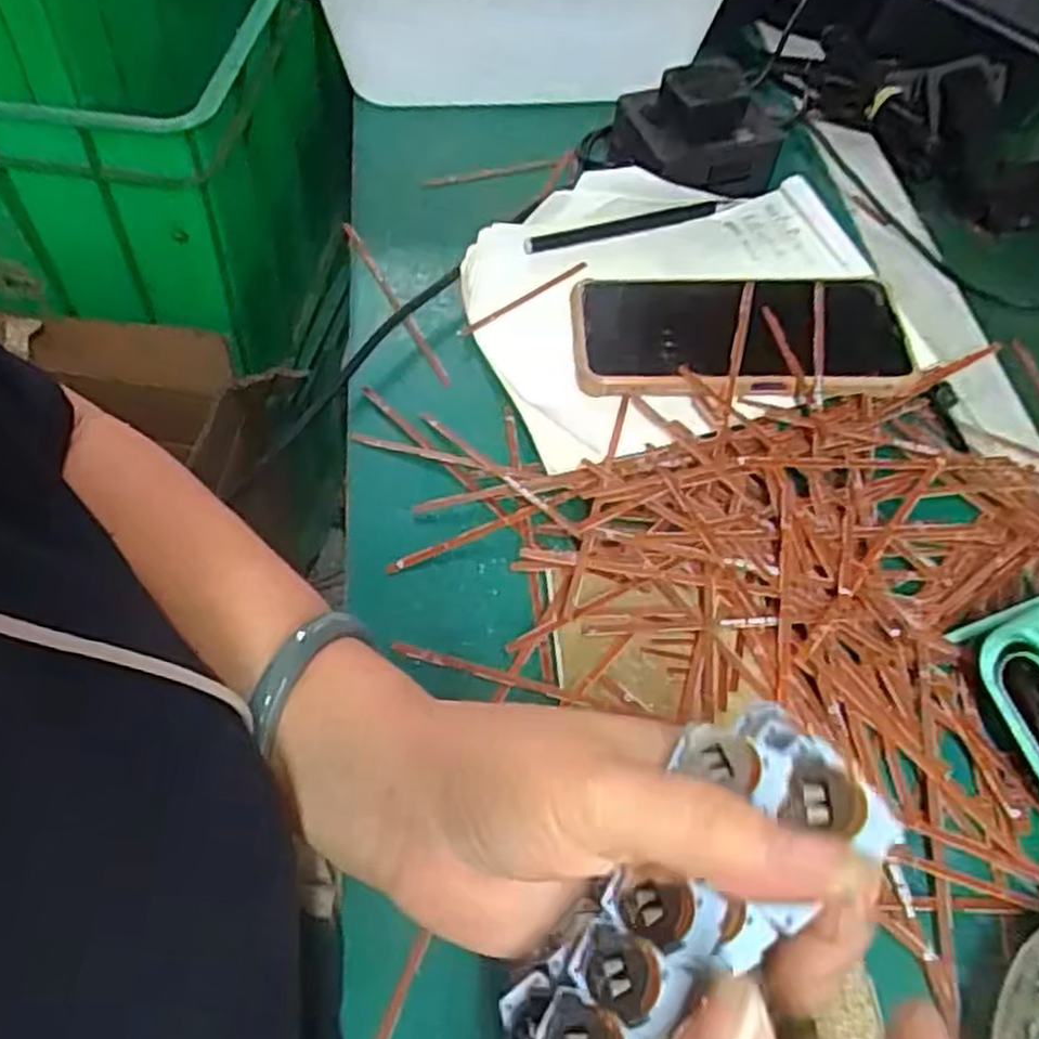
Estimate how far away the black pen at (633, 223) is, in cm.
47.6
